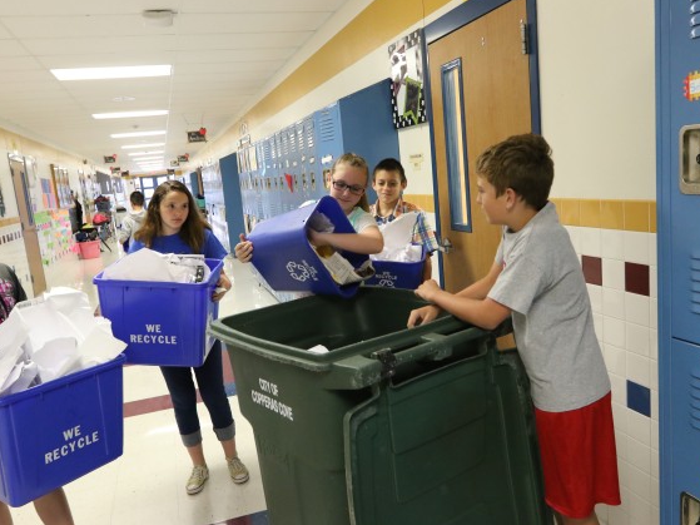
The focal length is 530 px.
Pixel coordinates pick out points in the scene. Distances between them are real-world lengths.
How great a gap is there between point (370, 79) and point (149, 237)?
7.27 feet

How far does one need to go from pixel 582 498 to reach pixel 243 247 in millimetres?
1305

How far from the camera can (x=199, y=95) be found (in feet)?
26.5

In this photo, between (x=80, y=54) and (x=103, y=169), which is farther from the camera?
(x=103, y=169)

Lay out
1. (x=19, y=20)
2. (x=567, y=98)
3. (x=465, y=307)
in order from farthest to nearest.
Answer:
(x=19, y=20), (x=567, y=98), (x=465, y=307)

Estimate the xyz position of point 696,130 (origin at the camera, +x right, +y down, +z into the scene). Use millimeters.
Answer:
(816, -310, 1275)

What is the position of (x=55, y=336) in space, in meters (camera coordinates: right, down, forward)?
(-0.91, 0.23, 1.62)

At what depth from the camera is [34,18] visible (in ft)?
12.5

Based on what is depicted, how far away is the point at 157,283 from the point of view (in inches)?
80.7

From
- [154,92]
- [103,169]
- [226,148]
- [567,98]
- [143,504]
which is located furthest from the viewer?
[103,169]

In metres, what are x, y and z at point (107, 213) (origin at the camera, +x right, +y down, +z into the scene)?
(-8.77, -1.76, 18.95)

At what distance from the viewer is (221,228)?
12.8m

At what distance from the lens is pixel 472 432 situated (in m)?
1.38

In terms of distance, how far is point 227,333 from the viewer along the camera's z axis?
1.49 meters

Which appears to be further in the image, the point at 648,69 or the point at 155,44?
the point at 155,44

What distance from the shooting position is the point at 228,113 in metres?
10.3

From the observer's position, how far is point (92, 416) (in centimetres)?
157

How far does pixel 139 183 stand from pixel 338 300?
131 feet

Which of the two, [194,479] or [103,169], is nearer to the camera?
[194,479]

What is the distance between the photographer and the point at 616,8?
5.84ft

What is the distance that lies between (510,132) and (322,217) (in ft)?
3.83

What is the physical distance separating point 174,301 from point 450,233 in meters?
1.69

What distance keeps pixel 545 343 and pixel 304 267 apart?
0.75 meters
